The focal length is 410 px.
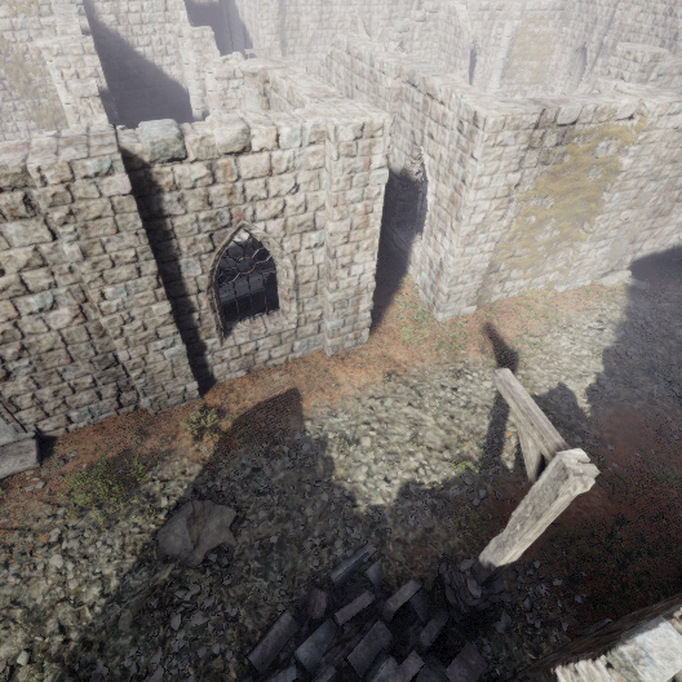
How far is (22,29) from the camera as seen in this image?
1869 cm

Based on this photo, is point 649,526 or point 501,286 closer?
point 649,526

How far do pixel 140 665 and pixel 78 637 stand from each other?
1.25 meters

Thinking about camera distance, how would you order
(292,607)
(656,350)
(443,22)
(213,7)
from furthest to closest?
(213,7) → (443,22) → (656,350) → (292,607)

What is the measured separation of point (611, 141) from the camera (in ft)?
35.8

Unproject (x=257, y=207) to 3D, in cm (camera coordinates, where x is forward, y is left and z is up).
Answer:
(834, 171, 275)

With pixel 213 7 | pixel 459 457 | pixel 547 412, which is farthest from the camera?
pixel 213 7

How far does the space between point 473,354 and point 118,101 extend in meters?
23.4

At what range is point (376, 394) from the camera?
1107 centimetres

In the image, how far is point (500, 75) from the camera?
28266 millimetres

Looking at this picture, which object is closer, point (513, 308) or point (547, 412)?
point (547, 412)

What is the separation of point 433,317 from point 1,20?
23.8 m

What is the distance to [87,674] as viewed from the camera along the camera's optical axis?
679cm

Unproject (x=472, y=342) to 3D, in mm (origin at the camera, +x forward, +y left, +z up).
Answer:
(12521, -3931, -31)

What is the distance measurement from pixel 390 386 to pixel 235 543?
5.33 m

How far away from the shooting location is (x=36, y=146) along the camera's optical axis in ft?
20.8

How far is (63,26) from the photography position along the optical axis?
14.4 m

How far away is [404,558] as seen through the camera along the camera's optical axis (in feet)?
26.7

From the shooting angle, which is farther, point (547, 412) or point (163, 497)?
point (547, 412)

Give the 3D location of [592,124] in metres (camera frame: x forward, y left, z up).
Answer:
(10.32, -6.29, 5.44)

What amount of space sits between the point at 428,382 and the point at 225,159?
7.46 m

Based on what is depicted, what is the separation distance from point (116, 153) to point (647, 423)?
12844mm

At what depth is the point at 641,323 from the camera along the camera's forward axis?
13.1 meters
